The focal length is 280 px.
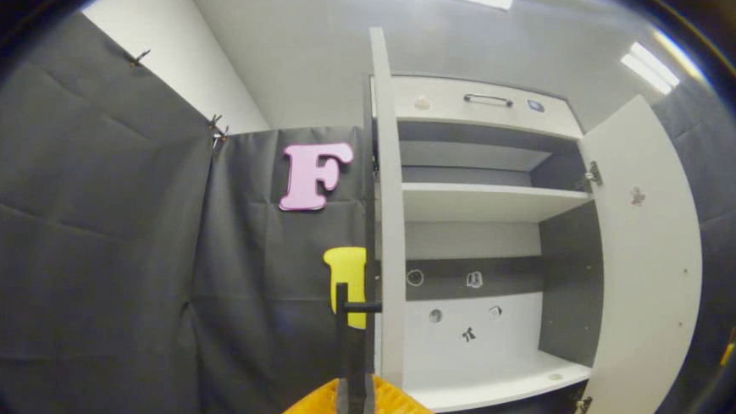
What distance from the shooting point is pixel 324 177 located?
1051 millimetres

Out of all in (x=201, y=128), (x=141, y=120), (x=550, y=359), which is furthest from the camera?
(x=201, y=128)

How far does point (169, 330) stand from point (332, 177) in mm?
880

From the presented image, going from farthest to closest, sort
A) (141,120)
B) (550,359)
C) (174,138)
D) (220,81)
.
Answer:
(220,81), (174,138), (141,120), (550,359)

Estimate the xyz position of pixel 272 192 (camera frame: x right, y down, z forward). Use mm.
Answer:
(-380, -73, 1037)

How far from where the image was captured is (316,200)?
3.346ft

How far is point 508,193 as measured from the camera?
488 millimetres

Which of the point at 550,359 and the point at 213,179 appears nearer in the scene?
the point at 550,359

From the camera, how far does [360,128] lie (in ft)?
3.857

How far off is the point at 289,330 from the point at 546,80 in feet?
9.829

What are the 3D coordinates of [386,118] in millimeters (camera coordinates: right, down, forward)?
(17, -88, 225)

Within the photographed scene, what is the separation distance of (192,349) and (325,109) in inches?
104.02

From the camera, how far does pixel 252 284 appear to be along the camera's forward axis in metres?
0.883

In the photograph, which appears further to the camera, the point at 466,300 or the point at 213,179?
the point at 213,179

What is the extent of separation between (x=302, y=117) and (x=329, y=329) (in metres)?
2.588

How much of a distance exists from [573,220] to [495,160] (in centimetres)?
28.8

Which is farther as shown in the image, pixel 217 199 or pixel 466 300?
pixel 217 199

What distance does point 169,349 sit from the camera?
0.594 m

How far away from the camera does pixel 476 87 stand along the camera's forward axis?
0.550m

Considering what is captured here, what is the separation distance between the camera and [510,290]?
67.8cm

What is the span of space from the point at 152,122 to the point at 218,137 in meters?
0.460

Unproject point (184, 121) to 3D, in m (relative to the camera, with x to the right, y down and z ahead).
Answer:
(-0.729, -0.431, 0.873)

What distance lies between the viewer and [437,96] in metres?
0.537
